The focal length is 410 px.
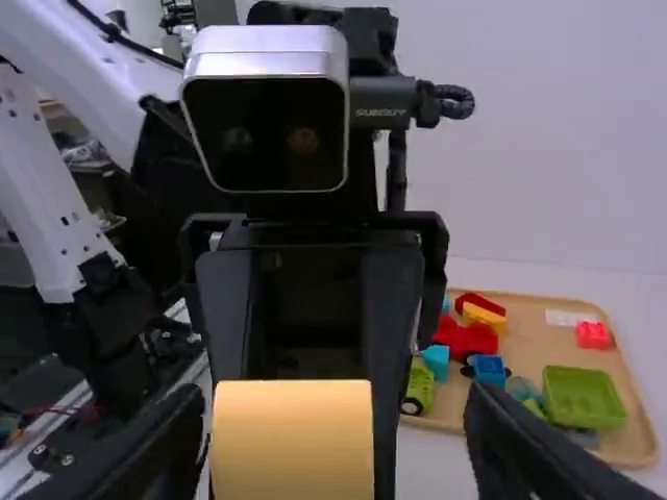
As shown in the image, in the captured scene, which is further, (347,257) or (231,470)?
(347,257)

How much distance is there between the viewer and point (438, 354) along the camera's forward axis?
1.615ft

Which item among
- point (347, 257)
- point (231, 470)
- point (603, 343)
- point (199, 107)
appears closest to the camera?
point (231, 470)

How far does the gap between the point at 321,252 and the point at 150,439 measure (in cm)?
8.1

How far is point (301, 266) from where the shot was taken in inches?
5.58

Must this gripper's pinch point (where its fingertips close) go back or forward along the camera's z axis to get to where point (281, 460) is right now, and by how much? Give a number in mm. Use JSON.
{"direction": "back", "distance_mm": 18}

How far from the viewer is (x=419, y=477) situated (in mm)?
393

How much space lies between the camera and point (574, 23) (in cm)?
55.8

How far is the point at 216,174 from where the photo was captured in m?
0.11

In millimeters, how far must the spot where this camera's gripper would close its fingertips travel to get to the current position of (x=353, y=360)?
63

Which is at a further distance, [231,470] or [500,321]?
[500,321]

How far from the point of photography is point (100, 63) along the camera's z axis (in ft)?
0.78

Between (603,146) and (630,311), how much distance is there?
0.816 ft

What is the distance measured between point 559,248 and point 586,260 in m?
0.05

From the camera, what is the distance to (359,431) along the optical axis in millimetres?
78

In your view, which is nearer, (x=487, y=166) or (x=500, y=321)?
(x=500, y=321)

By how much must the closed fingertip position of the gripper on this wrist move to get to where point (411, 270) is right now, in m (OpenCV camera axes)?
(0.024, -0.030, 0.036)

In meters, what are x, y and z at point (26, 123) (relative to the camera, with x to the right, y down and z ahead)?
(-0.249, -0.106, 0.327)

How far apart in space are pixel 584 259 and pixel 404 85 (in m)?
0.71

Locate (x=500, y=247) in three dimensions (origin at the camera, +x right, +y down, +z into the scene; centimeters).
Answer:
(30.0, -1.4, 73.8)

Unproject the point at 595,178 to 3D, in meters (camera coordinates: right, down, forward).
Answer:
(0.408, -0.120, 0.635)

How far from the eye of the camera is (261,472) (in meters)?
0.08

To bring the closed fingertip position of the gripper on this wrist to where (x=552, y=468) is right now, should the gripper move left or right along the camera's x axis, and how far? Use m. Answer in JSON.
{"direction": "right", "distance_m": 0.031}

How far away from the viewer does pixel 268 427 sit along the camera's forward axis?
0.08 meters

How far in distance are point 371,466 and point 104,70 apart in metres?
0.26

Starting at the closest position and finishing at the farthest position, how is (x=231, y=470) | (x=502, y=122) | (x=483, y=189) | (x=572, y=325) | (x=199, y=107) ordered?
1. (x=231, y=470)
2. (x=199, y=107)
3. (x=572, y=325)
4. (x=502, y=122)
5. (x=483, y=189)

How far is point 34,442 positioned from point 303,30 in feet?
1.74
